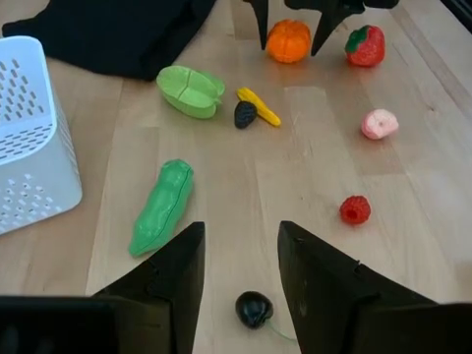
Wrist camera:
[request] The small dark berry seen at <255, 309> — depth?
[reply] 20.8 cm
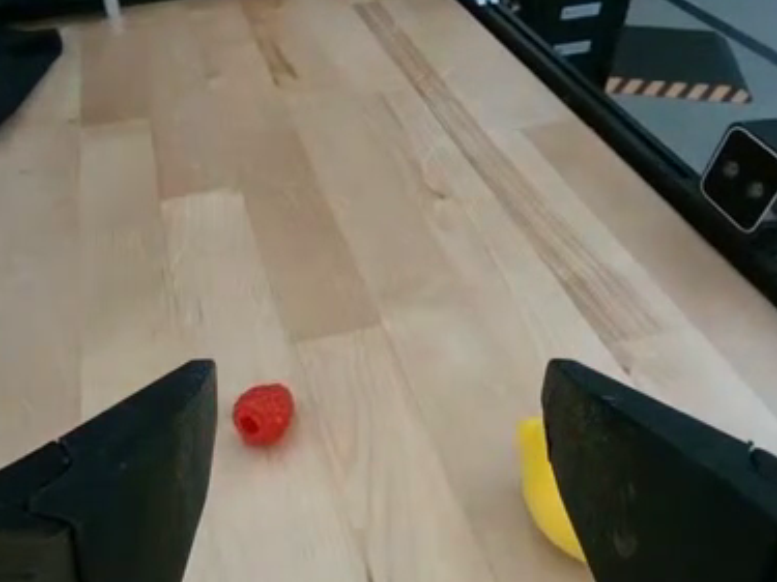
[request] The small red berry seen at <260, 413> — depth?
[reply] 26.6 cm
